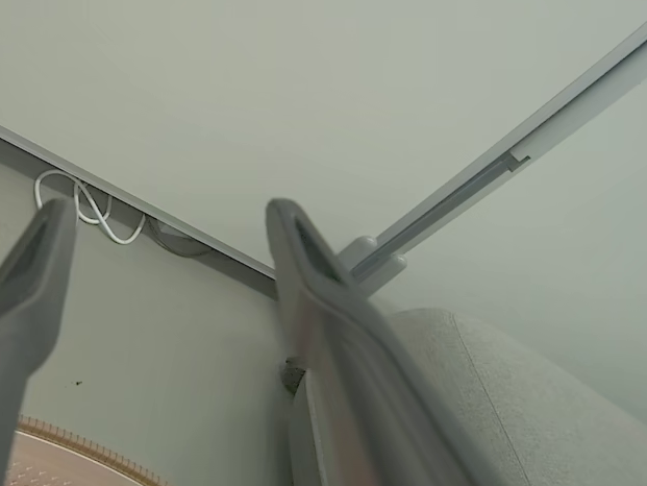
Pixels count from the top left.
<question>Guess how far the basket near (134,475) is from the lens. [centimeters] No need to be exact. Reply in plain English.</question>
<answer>The camera is separated from the basket near (134,475) by 44 centimeters.</answer>
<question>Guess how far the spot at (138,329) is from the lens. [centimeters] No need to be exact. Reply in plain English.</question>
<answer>The camera is separated from the spot at (138,329) by 74 centimeters.</answer>
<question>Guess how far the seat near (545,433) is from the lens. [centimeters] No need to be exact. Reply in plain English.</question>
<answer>The camera is separated from the seat near (545,433) by 61 centimeters.</answer>
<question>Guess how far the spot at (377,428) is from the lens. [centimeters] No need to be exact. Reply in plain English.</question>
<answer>The camera is separated from the spot at (377,428) by 7 centimeters.</answer>
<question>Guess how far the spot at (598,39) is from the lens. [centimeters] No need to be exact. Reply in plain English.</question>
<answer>The camera is separated from the spot at (598,39) by 76 centimeters.</answer>
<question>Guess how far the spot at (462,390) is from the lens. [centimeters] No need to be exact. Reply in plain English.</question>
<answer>The camera is separated from the spot at (462,390) by 62 centimeters.</answer>
